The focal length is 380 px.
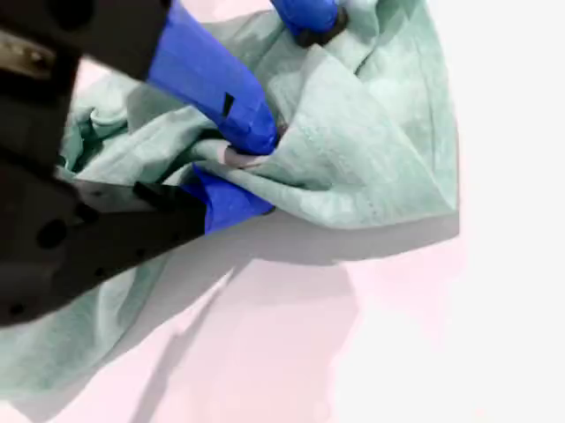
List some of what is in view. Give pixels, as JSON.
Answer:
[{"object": "tshirt", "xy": [371, 150]}]

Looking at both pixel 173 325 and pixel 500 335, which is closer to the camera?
pixel 500 335

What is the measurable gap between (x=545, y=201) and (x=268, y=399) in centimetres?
10.9

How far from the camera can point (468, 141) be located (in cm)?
13.7

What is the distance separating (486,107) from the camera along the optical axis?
0.141 meters

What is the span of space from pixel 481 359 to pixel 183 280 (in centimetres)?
11.3

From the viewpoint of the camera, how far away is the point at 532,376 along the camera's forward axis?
98mm

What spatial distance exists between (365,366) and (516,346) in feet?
0.135

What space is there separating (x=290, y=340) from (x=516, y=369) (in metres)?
0.066

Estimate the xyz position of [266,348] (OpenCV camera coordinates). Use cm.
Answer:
(-1.2, 5.5, 13.1)

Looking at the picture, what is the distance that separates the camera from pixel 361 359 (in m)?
0.117

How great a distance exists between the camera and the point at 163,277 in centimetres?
16.5

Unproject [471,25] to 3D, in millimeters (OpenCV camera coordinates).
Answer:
(72, -84, 165)

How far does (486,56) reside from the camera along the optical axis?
15.3 centimetres

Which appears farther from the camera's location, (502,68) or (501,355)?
(502,68)

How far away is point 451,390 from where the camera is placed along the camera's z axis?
0.103m

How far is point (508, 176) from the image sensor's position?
126 millimetres
